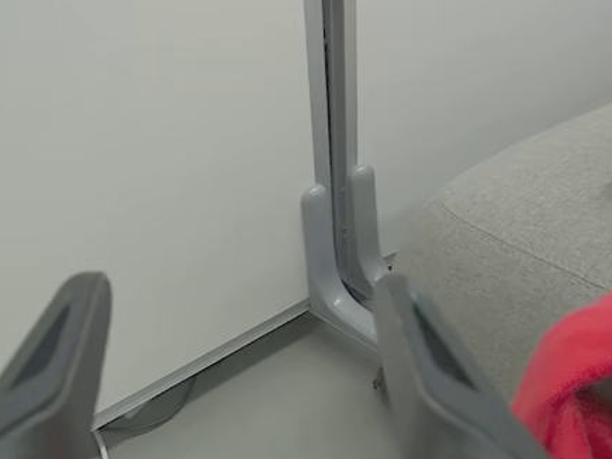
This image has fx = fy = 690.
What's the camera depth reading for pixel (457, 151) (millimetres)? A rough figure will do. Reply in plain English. That's 1017mm.
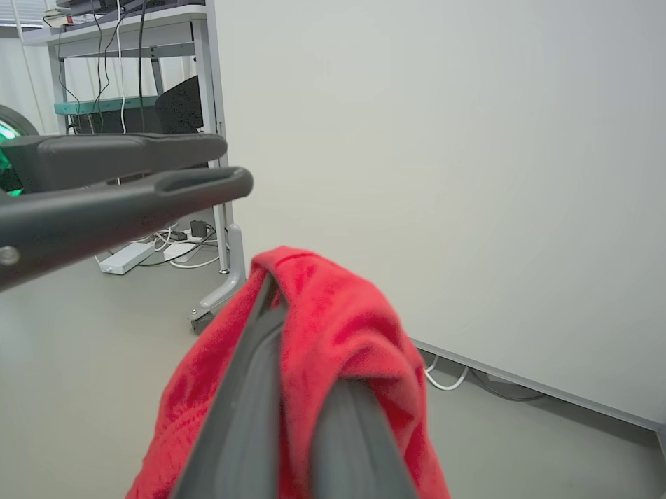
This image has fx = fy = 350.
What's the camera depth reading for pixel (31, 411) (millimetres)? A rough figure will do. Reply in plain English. That's 635mm.
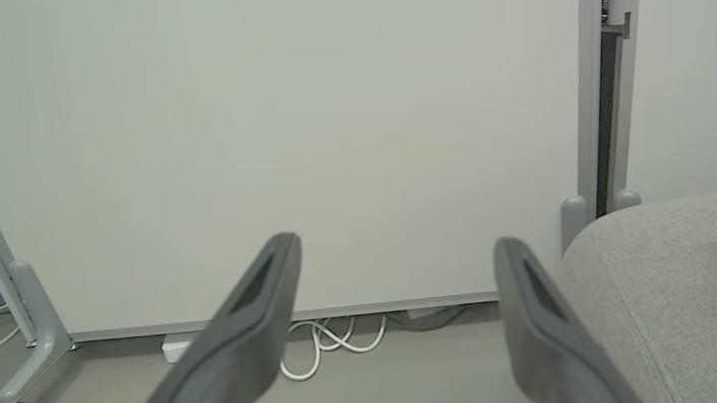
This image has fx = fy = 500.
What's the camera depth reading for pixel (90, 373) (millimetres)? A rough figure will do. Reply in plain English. That's 971mm.
